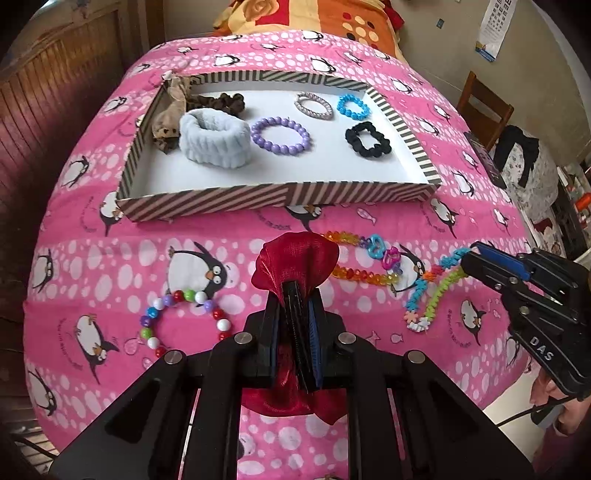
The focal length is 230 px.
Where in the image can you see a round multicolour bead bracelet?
(185, 318)

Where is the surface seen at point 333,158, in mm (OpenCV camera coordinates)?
(47, -97, 249)

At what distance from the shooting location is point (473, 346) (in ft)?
0.580

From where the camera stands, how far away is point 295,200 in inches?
7.91

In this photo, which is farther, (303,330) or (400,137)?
(400,137)

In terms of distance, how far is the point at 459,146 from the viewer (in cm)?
35.8

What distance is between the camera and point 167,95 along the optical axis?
0.245 m

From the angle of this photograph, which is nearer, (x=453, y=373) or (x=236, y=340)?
(x=236, y=340)

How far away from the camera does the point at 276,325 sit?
3.47 inches

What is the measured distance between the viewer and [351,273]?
18.9 cm

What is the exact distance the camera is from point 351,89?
31.2 centimetres

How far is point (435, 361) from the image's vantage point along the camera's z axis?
0.165 metres

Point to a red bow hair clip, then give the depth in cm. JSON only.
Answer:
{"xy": [296, 258], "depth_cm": 10.9}

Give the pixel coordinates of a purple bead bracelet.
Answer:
(281, 134)

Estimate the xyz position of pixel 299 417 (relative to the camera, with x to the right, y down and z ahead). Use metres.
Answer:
(0.005, 0.133, 0.135)

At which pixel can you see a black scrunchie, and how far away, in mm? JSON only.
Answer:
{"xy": [368, 138], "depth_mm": 281}

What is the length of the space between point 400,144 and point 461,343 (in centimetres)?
26.6

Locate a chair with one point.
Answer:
[484,101]

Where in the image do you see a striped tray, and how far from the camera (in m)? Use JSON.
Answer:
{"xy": [277, 193], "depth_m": 0.184}

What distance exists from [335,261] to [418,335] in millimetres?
130

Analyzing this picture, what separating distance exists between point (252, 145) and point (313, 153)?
7.1cm

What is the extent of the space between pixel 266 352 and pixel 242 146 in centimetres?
17.5

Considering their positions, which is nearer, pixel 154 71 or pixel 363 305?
pixel 363 305
